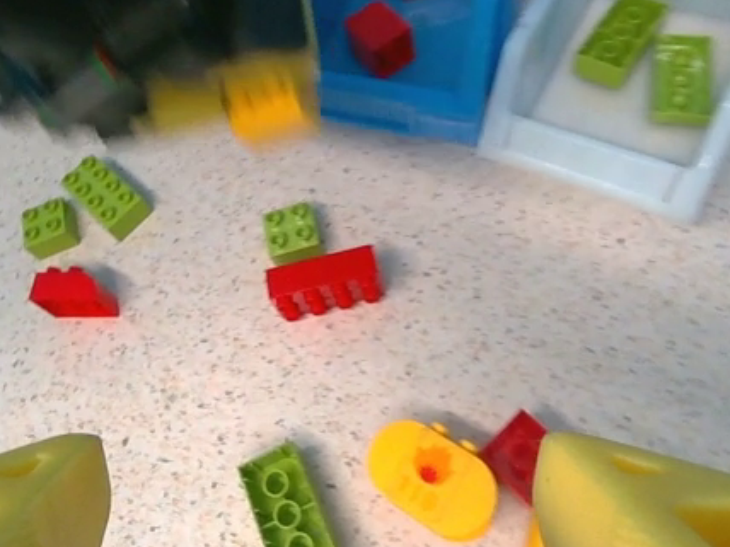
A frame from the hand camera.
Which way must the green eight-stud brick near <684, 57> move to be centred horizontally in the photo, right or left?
left
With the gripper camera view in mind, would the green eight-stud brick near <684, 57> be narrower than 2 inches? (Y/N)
Y
